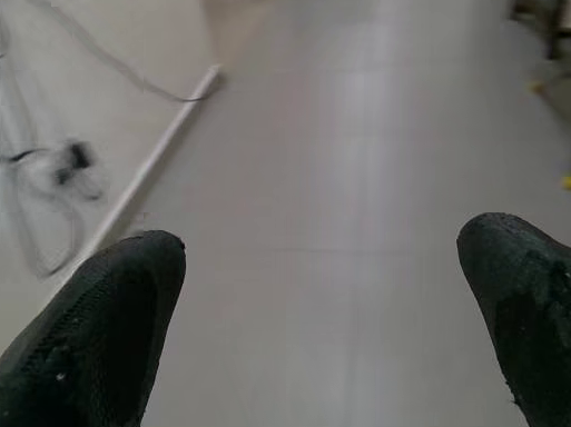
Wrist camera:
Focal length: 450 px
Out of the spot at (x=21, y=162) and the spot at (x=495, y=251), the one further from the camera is the spot at (x=21, y=162).
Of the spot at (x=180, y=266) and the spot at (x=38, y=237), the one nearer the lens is the spot at (x=180, y=266).
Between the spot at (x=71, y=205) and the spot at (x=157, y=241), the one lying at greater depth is the spot at (x=71, y=205).
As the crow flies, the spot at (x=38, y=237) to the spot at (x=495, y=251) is 1.03 m.
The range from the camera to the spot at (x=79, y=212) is 1.06 m.
